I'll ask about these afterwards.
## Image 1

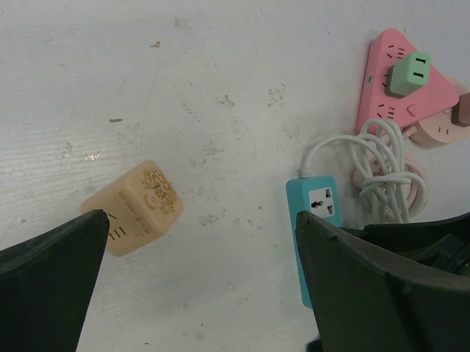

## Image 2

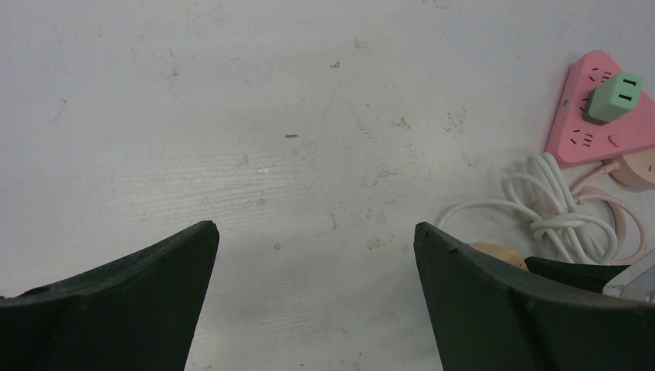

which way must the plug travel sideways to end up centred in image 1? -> right
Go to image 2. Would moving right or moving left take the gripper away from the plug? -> left
